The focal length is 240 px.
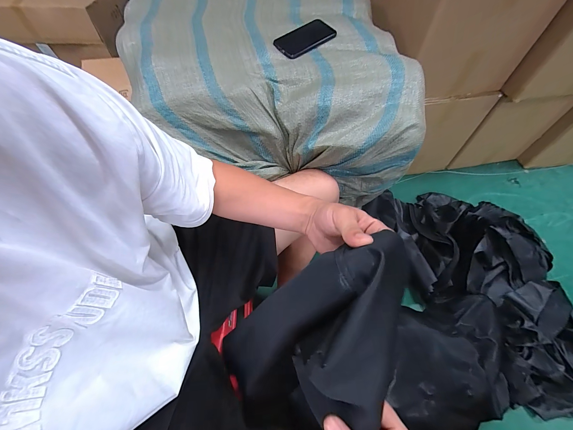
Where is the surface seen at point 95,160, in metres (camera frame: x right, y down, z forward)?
(-0.163, -0.046, 0.209)

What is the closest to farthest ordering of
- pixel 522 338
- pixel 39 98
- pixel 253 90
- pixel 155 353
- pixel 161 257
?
pixel 39 98 → pixel 155 353 → pixel 161 257 → pixel 253 90 → pixel 522 338

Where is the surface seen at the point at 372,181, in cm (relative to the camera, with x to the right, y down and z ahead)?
(21.8, -8.5, 61.8)

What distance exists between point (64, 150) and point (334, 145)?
1.398ft

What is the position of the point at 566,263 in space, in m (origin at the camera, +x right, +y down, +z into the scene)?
(1.103, 0.191, 0.963)

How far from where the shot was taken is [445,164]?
1.171 meters

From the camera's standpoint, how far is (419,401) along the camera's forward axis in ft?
1.726

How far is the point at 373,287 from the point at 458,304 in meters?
0.768

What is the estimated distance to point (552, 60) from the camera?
0.750 metres

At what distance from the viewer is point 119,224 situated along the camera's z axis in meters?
0.247

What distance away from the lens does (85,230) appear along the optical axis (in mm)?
223

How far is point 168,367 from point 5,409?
168 millimetres

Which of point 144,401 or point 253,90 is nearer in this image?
point 144,401

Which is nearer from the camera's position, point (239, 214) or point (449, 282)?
point (239, 214)

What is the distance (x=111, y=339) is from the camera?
27.8cm

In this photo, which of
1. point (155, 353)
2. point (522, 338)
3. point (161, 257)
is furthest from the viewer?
point (522, 338)

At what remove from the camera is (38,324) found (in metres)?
0.221

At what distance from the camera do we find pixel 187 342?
378mm

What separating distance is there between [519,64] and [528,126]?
31.8 centimetres

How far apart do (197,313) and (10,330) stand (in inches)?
9.42

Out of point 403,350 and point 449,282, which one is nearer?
point 403,350

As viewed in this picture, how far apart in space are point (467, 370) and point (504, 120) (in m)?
0.980

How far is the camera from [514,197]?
1.122 metres
